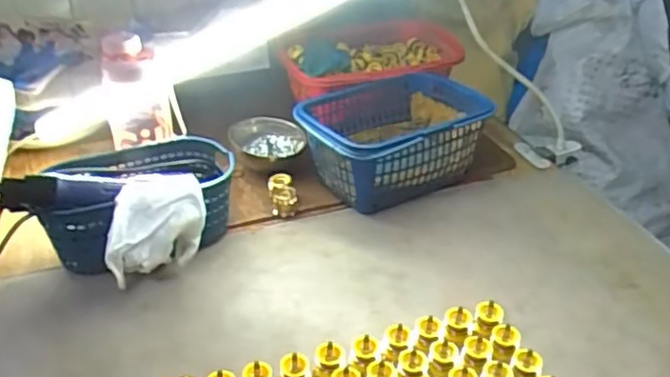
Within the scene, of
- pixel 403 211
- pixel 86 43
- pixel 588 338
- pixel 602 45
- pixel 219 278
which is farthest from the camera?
pixel 602 45

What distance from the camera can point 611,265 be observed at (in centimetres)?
73.3

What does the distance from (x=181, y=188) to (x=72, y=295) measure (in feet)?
0.55

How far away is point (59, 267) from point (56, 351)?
12.5 centimetres

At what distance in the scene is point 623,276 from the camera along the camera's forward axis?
2.367 ft

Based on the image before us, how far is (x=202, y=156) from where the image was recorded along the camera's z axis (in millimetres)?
808

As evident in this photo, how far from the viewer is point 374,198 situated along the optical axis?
0.81 meters

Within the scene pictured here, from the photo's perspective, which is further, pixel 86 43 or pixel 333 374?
pixel 86 43

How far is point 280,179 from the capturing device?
0.83 m

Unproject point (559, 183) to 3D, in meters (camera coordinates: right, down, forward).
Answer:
(0.310, -0.007, 0.872)

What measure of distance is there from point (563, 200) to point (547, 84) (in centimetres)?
42.9

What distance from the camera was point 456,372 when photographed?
1.803 ft

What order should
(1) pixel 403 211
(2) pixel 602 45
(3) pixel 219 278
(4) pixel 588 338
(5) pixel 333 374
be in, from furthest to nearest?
(2) pixel 602 45 > (1) pixel 403 211 > (3) pixel 219 278 > (4) pixel 588 338 > (5) pixel 333 374

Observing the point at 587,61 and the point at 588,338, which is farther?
the point at 587,61

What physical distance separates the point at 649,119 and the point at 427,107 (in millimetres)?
535

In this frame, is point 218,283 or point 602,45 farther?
point 602,45

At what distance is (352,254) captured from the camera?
0.76 m

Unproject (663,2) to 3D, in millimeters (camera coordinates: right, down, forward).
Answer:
(624, -353, 1195)

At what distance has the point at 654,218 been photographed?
118.9 cm

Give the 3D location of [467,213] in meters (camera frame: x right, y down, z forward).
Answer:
(0.171, 0.032, 0.811)

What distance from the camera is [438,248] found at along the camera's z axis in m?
0.76

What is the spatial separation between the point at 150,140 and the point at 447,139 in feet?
1.23

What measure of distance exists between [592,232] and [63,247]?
2.060 feet
